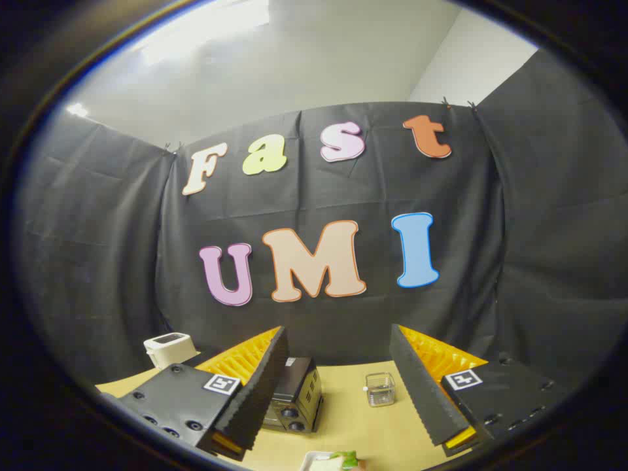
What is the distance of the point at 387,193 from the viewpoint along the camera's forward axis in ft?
2.519

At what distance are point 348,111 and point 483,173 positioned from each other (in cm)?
71.0

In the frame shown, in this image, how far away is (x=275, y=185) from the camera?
877 millimetres

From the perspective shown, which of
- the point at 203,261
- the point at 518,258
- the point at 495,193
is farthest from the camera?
the point at 203,261

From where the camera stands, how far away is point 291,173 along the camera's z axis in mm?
869

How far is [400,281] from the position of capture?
2.330 ft

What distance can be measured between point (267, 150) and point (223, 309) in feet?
2.784

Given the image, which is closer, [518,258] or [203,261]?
[518,258]

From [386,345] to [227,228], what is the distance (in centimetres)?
86.0

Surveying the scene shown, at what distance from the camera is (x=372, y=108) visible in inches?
33.13

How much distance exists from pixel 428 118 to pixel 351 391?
1.344 m

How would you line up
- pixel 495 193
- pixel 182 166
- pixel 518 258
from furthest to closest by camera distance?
pixel 182 166, pixel 495 193, pixel 518 258

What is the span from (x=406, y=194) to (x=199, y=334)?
3.976 feet

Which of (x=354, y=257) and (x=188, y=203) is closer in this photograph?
(x=354, y=257)

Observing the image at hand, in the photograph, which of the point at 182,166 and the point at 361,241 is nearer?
the point at 361,241

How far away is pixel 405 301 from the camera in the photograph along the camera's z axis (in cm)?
69.9

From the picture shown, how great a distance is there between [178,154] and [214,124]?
0.311 meters

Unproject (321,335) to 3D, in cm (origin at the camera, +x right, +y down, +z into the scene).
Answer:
(1.8, 44.2, 74.3)

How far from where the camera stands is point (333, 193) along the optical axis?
2.666 feet

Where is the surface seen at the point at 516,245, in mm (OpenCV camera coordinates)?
(807, 36, 574)

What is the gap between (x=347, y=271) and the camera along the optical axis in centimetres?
75.1

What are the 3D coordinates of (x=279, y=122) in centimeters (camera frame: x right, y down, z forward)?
(-19.5, -65.8, 94.6)

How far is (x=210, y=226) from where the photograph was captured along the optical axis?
0.928 m
